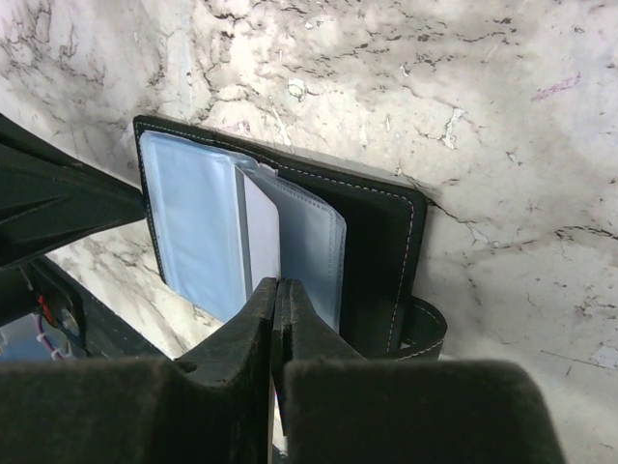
> Verify: point (238, 107) has smaller depth from the camera than point (88, 62). Return JSON.
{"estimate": true}
> Verify: point (471, 170) has smaller depth from the camera than point (244, 182). Return JSON.
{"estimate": true}
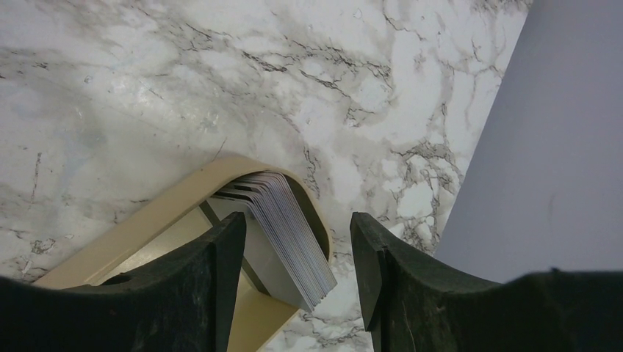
> Verify: point (180, 92) has smaller depth from the camera than point (539, 233). Return JSON.
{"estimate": true}
> Verify: point (326, 277) has smaller depth from the camera than point (14, 159). Return JSON.
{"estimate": false}
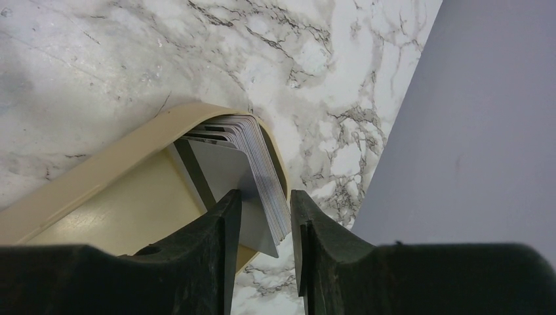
> Verify: point (98, 39) has smaller depth from the camera than point (242, 31). Return JSON.
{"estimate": true}
> Verify: point (376, 198) has smaller depth from the camera than point (2, 160). Return JSON.
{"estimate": false}
